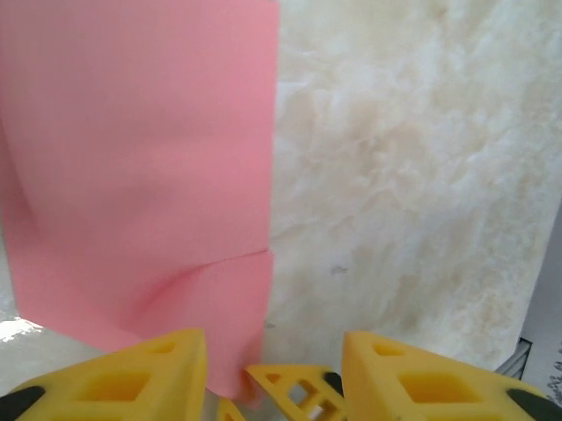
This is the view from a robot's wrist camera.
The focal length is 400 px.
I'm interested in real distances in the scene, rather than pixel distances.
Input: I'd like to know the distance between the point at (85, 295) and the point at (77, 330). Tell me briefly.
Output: approx 1.3 cm
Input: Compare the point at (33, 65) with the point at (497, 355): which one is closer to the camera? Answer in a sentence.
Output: The point at (33, 65) sits closer.
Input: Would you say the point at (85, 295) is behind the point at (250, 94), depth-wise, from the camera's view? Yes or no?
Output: No
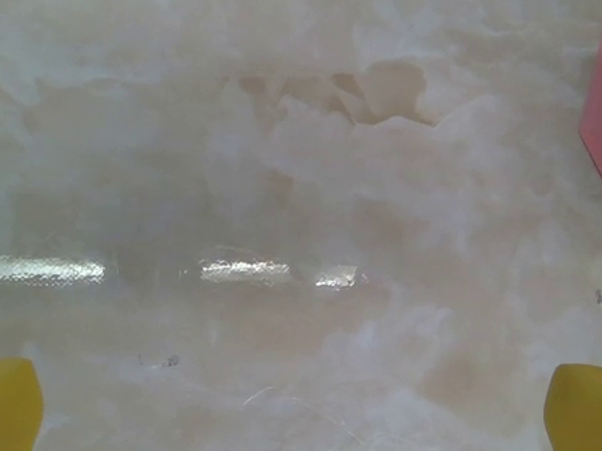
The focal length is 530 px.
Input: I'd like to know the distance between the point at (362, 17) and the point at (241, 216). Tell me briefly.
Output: approx 9.4 cm
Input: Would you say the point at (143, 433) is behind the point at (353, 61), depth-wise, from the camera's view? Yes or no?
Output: No
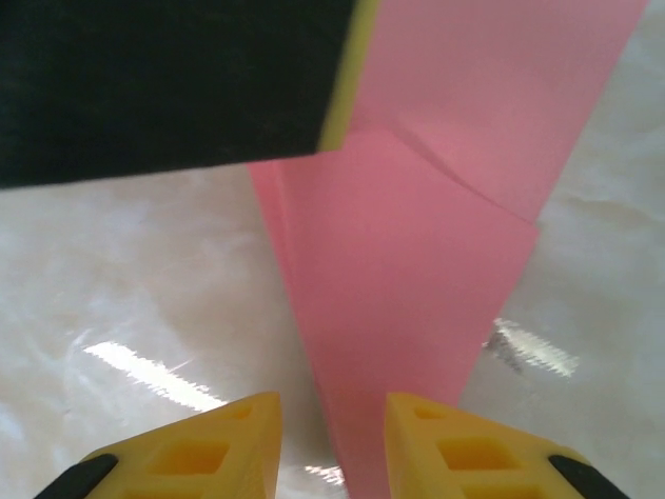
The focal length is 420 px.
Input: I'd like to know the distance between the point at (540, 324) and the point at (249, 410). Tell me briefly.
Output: approx 7.8 cm
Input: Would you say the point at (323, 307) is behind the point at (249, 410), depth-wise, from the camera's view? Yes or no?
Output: Yes
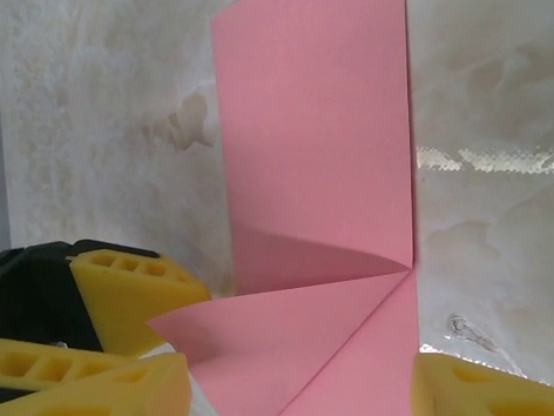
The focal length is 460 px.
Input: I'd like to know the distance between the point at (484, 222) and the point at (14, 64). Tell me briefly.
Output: approx 55.6 cm
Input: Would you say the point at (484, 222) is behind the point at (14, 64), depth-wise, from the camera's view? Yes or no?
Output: No
